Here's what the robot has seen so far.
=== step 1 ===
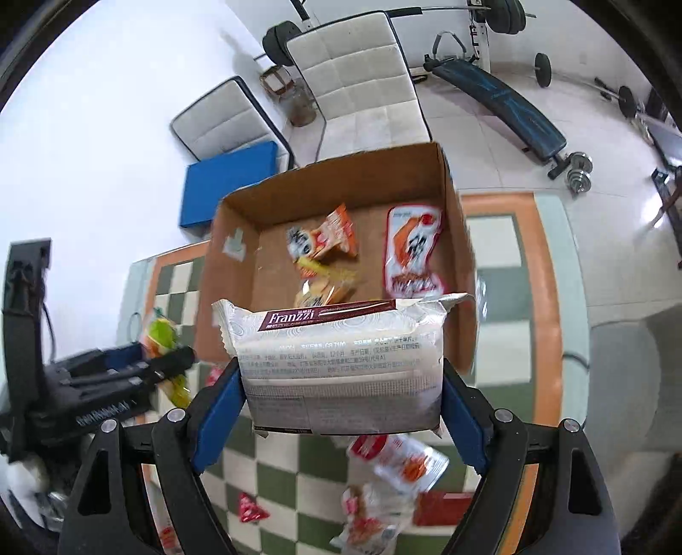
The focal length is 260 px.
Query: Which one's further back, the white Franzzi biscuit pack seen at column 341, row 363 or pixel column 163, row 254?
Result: Pixel column 163, row 254.
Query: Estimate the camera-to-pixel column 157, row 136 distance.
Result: 743 mm.
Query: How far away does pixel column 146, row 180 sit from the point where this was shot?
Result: 737 mm.
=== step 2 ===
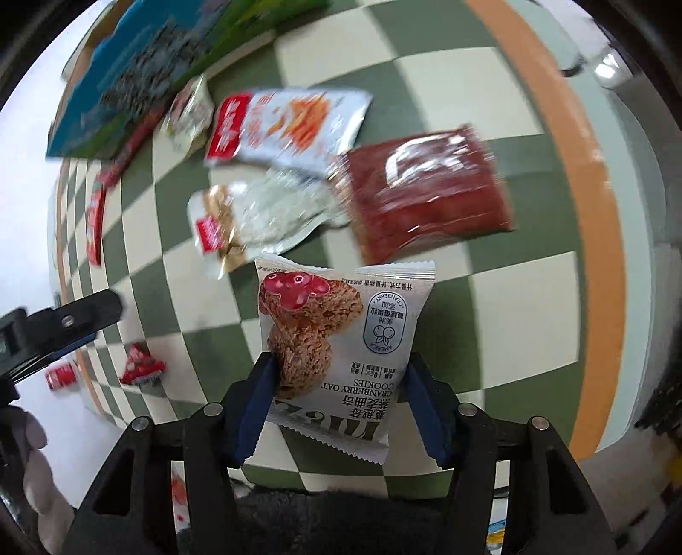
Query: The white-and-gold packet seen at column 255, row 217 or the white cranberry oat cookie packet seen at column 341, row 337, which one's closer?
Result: The white cranberry oat cookie packet.
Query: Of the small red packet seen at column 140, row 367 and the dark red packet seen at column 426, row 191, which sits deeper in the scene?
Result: The small red packet.
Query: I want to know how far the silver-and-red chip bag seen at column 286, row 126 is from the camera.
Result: 155 mm.
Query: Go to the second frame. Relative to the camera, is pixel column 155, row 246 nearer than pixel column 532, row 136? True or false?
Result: False.
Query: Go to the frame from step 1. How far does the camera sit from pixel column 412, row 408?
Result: 94 mm.
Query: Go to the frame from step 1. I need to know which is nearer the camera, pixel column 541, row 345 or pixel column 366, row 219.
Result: Pixel column 541, row 345.
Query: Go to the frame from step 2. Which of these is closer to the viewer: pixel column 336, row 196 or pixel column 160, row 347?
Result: Pixel column 336, row 196.
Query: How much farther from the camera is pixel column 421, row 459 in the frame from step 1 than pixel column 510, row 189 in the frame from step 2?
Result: 140 mm.
